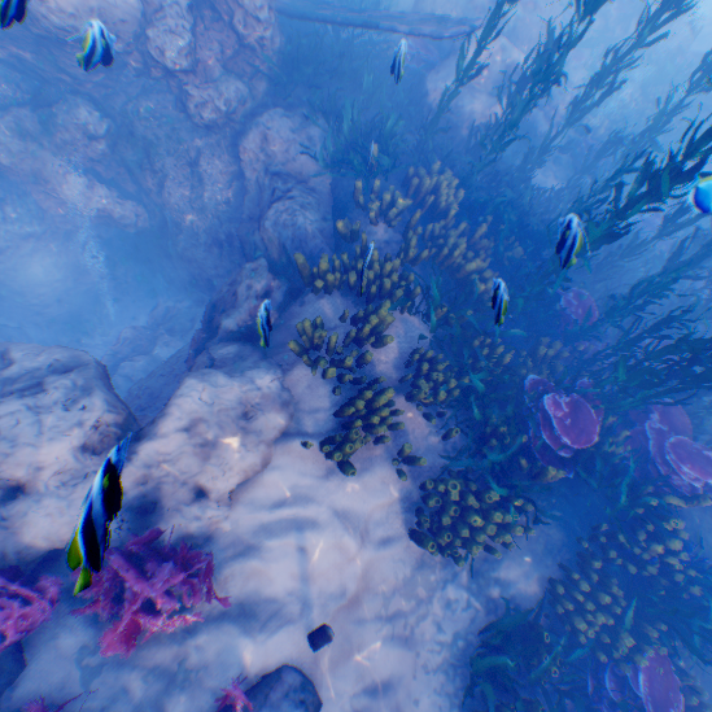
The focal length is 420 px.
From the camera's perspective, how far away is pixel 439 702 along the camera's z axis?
5.87 metres

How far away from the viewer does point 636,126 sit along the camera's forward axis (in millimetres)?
15646

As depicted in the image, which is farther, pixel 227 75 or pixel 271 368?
pixel 227 75

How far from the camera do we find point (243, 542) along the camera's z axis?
5632 mm

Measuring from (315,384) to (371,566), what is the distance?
9.35 ft

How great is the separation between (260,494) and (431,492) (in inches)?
109

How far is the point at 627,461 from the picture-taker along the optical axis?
7280mm

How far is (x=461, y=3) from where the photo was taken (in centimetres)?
1271

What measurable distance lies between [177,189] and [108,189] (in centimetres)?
217

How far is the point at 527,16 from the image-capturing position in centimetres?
1385

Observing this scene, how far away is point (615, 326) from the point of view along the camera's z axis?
8.06 m

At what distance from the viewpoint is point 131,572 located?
16.0 ft

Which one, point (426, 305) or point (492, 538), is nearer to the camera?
point (492, 538)

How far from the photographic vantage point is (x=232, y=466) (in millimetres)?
5742

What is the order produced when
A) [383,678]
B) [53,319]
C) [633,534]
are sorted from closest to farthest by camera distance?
[383,678] → [633,534] → [53,319]

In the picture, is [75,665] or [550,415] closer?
[75,665]

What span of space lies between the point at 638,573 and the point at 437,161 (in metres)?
9.07

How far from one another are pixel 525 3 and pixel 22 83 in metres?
15.3

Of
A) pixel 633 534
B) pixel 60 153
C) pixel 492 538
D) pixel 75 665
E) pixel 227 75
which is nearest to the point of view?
pixel 75 665

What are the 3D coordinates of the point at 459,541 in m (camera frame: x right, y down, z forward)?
(1.59, 2.82, 6.26)

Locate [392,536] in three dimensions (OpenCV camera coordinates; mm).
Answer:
(576, 2804, 6428)

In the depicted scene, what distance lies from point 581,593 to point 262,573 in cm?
502

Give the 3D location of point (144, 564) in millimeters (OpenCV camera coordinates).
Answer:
(-2530, 2509, 5029)
